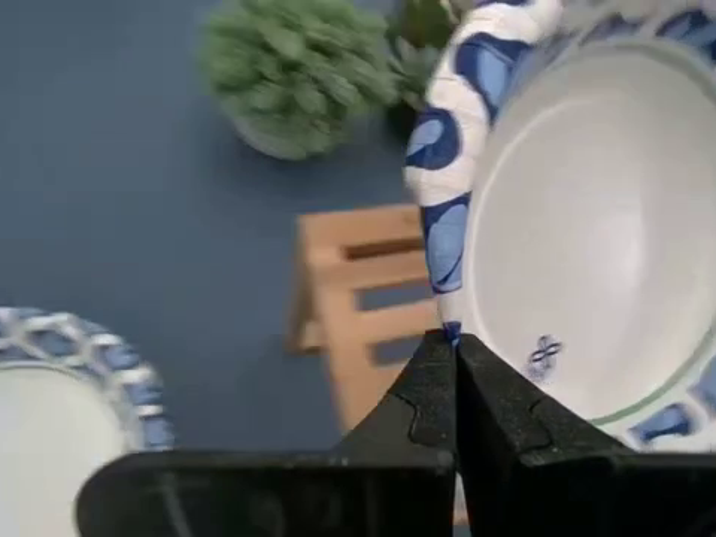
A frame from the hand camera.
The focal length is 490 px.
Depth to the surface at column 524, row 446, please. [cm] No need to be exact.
6
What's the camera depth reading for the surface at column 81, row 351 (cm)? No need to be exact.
29
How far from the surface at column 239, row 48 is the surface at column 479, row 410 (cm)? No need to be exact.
37
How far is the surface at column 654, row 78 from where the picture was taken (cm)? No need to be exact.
14
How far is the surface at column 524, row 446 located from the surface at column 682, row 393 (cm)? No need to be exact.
13
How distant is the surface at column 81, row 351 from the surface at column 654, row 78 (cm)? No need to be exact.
31
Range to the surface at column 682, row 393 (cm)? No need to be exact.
15
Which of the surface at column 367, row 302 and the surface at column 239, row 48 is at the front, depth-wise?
surface at column 367, row 302
